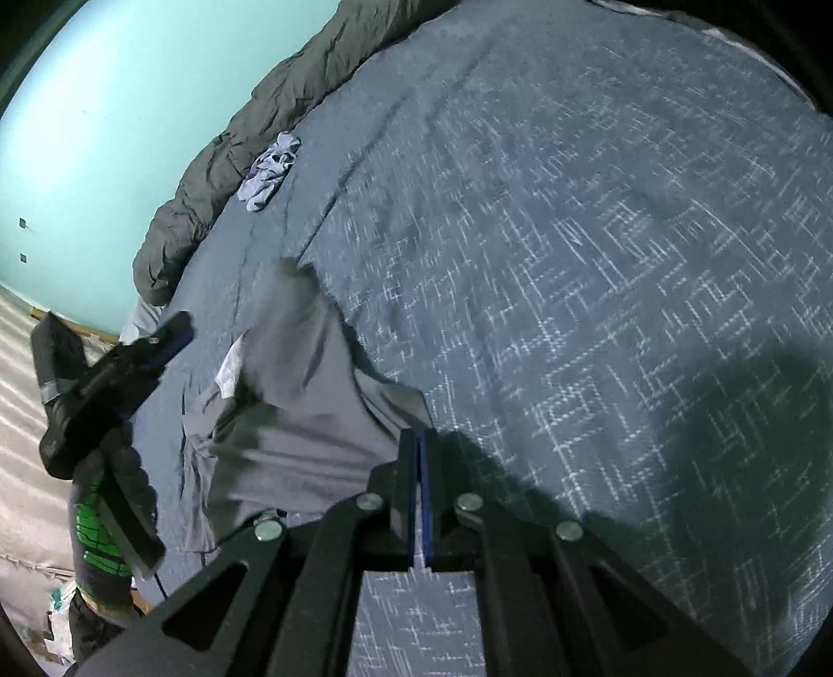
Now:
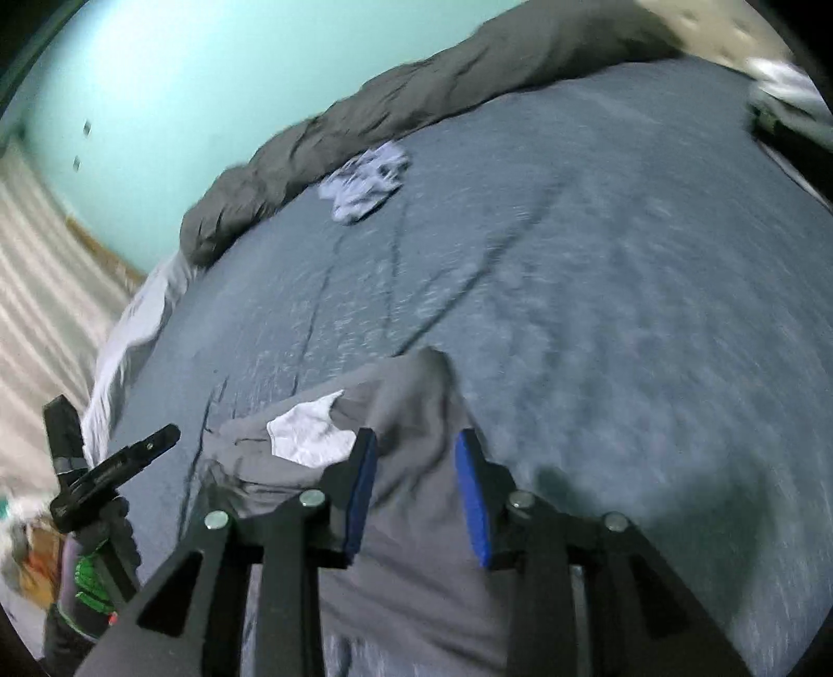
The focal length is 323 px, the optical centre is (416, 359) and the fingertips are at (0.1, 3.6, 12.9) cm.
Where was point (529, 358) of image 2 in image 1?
[364, 234]
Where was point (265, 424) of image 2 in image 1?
[215, 380]
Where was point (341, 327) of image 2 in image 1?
[255, 285]
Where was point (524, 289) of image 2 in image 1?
[363, 191]
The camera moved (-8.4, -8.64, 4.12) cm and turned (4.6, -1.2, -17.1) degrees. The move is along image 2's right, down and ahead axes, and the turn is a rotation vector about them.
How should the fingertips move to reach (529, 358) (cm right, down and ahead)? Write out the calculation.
Same point in image 1: (364, 234)
Lens distortion: small
With the camera's turn undone = (364, 234) rotated by (-4.6, 1.2, 17.1) degrees = (406, 254)
Shift in x = 406 − 529 = -123 px
Pixels from centre = 406 − 416 = -10 px
Depth = (focal length × move right − pixels from centre × move ahead) / shift = (323 × (-8.4) − (-10) × 4.12) / (-123) = (-2713.2 − (-41.2)) / (-123) = -2672 / (-123) = 21.7 cm
Right of the camera ≈ 8.0 cm
Down from the camera ≈ -0.1 cm
Offset = (right, down, depth) − fingertips = (8.0, -0.1, 21.7) − (0.1, 3.6, 12.9) = (7.9, -3.7, 8.8) cm
Would the fingertips close on that exact spot? no
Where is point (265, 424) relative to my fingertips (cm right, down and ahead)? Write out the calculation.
Same point in image 1: (215, 380)
Lens distortion: too large to triangulate
Depth by eye ≈ 31.2 cm
Right of the camera ≈ -16.1 cm
Down from the camera ≈ 6.9 cm
Offset = (right, down, depth) − fingertips = (-16.1, 6.9, 31.2) − (0.1, 3.6, 12.9) = (-16.2, 3.3, 18.3) cm
Would the fingertips close on that exact spot? no
